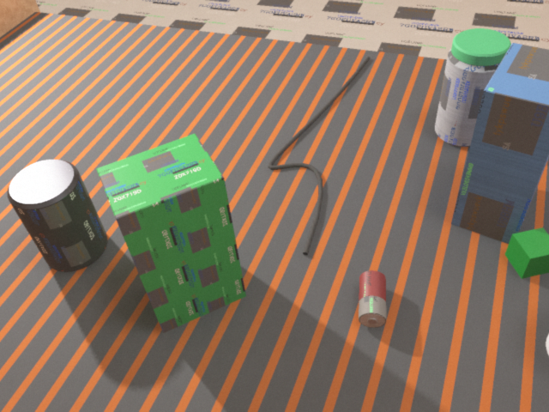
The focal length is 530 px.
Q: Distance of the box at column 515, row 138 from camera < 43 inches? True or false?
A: True.
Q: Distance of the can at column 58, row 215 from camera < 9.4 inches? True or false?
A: False.
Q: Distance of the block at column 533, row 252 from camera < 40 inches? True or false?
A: True.
